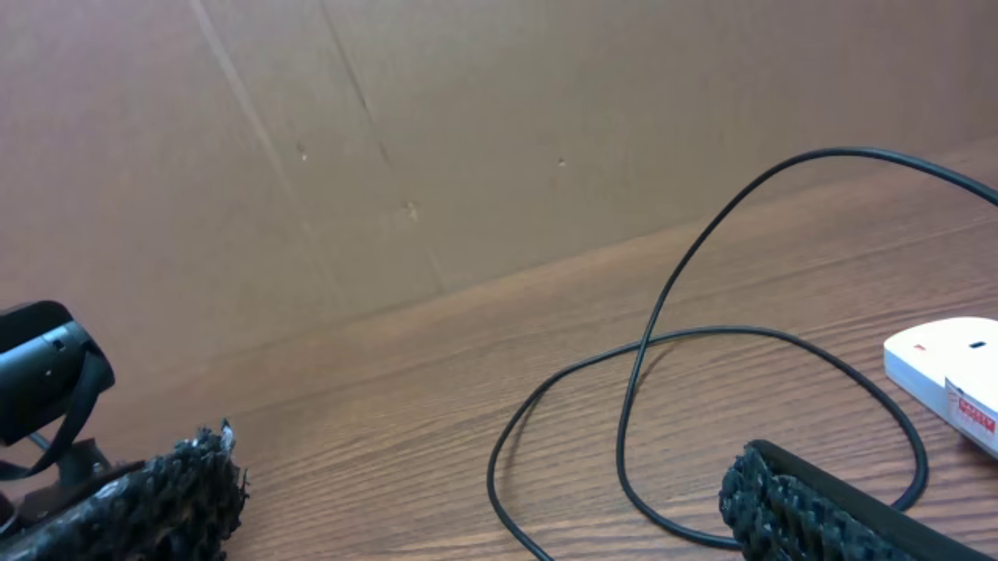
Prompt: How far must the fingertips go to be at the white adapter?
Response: 31 centimetres

